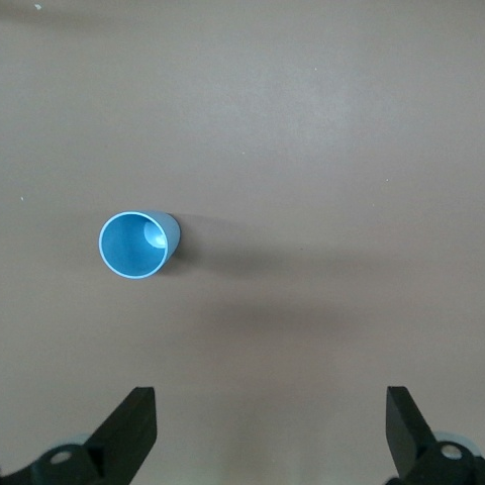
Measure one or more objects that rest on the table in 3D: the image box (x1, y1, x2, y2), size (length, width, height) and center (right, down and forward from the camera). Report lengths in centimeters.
1. blue plastic cup: [99, 211, 180, 279]; [8.4, 7.6, 8.7]; [-12.1, -0.4, 52.9] cm

